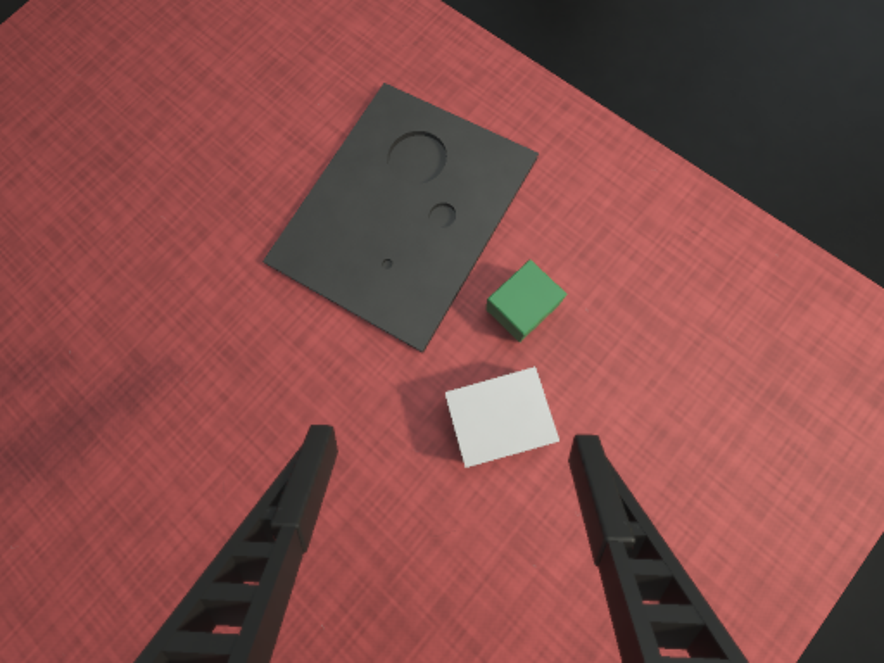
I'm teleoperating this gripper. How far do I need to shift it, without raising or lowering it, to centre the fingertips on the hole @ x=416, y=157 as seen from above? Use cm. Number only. 24
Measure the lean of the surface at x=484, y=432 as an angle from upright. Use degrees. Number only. 90
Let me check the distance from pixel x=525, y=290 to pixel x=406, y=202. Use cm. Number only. 13
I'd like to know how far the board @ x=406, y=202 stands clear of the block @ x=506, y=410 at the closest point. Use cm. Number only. 4
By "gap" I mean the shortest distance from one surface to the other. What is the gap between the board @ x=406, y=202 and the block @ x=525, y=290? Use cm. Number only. 3
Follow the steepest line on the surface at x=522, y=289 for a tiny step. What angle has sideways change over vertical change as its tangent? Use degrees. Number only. 90
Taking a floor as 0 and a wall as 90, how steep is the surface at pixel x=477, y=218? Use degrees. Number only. 0
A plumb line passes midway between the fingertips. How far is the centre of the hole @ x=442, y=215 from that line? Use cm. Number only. 18
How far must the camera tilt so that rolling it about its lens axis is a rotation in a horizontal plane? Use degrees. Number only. 13
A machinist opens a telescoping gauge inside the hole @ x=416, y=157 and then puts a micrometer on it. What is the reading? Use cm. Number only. 5
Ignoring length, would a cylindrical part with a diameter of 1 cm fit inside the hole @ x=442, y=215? yes
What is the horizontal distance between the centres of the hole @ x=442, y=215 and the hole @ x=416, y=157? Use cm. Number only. 6
